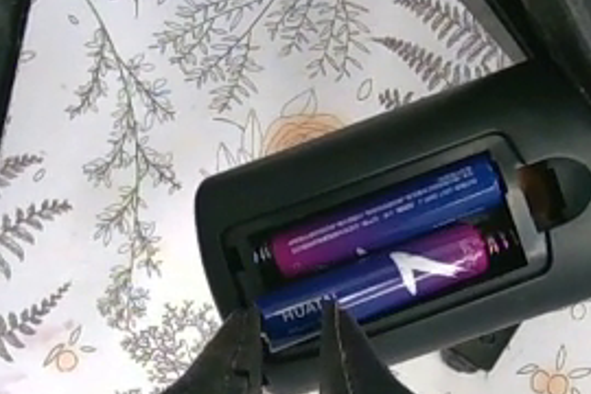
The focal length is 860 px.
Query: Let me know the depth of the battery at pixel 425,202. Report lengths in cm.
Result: Roughly 15.2 cm.
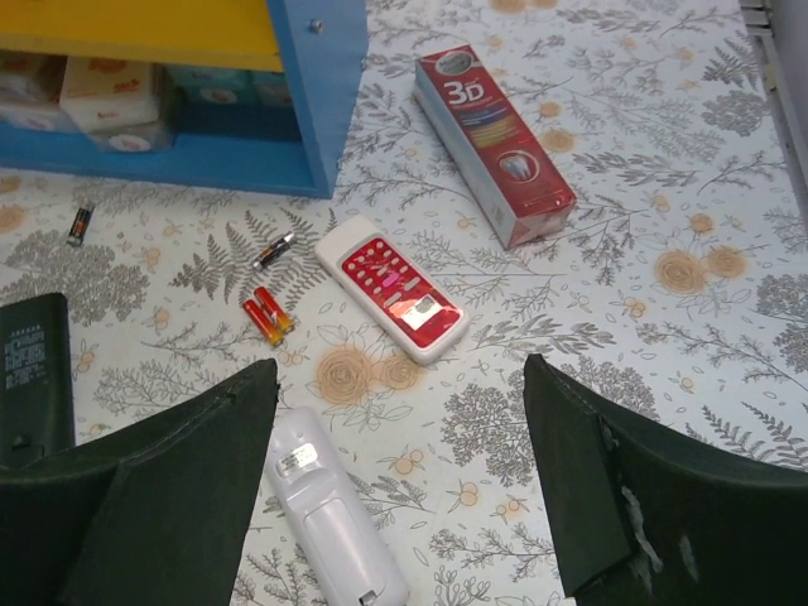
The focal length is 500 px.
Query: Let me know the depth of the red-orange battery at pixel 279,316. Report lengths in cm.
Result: Roughly 37.4 cm.
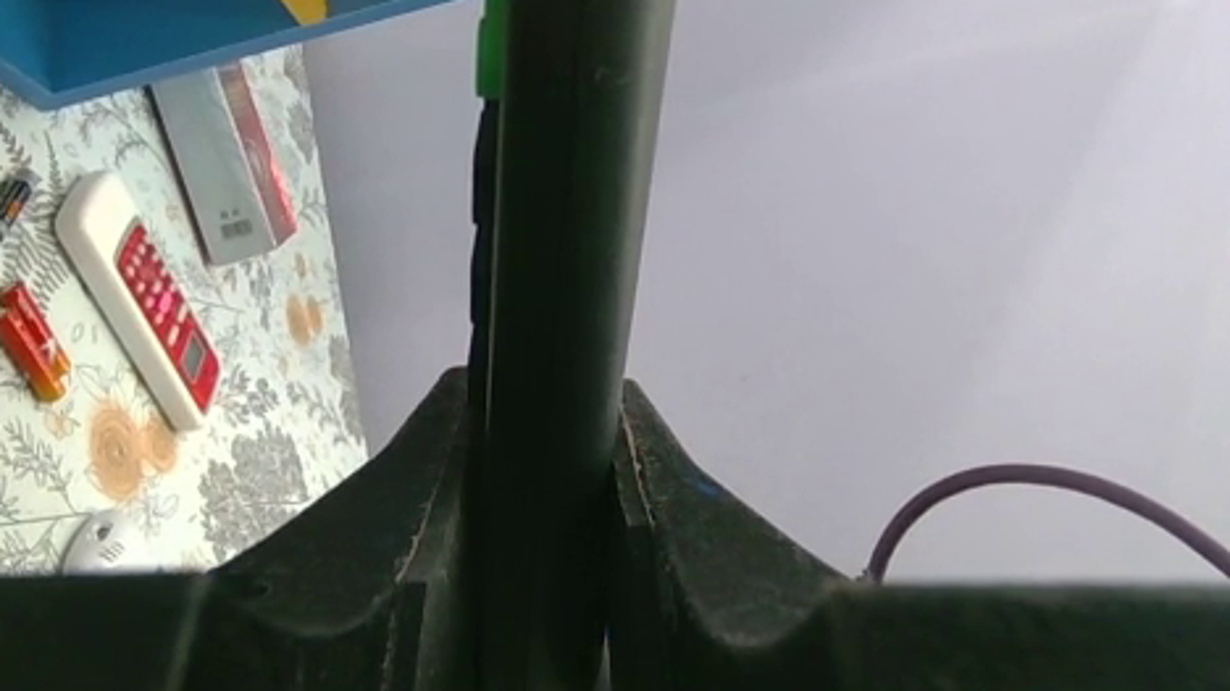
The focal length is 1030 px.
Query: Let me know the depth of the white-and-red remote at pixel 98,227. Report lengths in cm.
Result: Roughly 46.3 cm.
